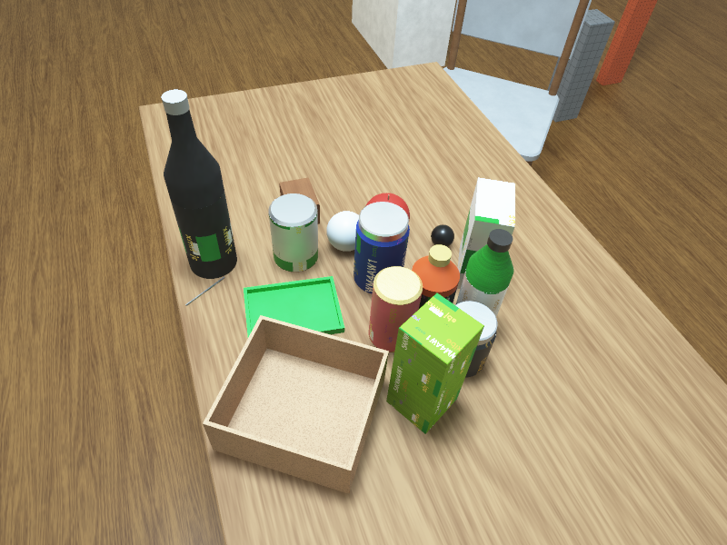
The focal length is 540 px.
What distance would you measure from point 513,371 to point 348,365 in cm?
23.9

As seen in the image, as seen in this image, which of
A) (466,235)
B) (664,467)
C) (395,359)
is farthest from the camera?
(466,235)

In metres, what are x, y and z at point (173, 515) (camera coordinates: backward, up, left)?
(-1.381, -0.620, 0.485)

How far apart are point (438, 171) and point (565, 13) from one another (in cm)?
104.5

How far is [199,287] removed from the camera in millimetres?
852

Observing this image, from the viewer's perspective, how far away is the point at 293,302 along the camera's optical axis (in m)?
0.837

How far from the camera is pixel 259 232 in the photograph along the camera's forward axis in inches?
36.91

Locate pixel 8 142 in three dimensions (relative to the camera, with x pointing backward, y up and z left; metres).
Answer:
(-2.337, 0.562, 1.530)

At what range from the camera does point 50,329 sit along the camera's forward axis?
172.8 cm

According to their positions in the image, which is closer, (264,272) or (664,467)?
(664,467)

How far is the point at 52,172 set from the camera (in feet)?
7.293

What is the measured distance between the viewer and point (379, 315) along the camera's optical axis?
733 millimetres

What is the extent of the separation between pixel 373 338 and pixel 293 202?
240 millimetres

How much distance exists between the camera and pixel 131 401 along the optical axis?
1.581 m

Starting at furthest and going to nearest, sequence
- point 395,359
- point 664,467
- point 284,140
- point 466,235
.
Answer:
point 284,140
point 466,235
point 664,467
point 395,359

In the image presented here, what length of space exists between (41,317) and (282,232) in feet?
4.381

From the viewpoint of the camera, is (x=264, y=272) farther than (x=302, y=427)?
Yes

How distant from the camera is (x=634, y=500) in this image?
2.188 feet

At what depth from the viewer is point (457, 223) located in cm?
97.5

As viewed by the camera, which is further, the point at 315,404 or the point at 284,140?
the point at 284,140

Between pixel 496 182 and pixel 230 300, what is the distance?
445 mm

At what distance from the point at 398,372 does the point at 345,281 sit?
24.6 centimetres

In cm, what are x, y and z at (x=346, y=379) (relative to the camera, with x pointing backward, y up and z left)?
(-75.4, -14.9, 2.3)
